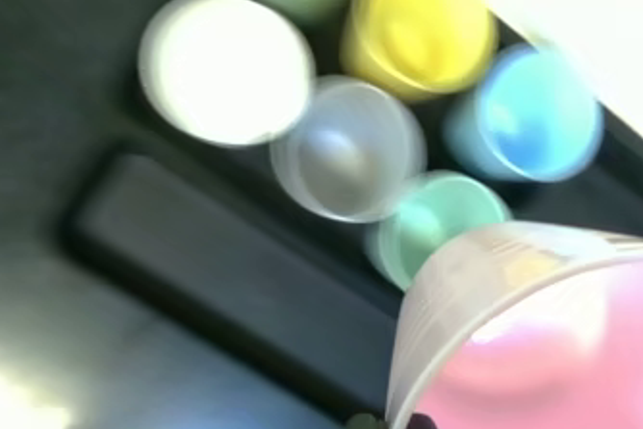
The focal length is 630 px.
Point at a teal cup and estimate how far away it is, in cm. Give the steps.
Pixel: (439, 222)
Opposite edges: (374, 261), (483, 185)
Size in pixels = sqrt((483 - 374)**2 + (261 - 185)**2) = 133 px
Actual size ~ 7.6 cm
Distance = focal length * actual size / size in pixels = 630 * 7.6 / 133 = 36.0 cm
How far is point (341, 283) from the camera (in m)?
0.419
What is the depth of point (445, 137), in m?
0.386
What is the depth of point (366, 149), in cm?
36.4
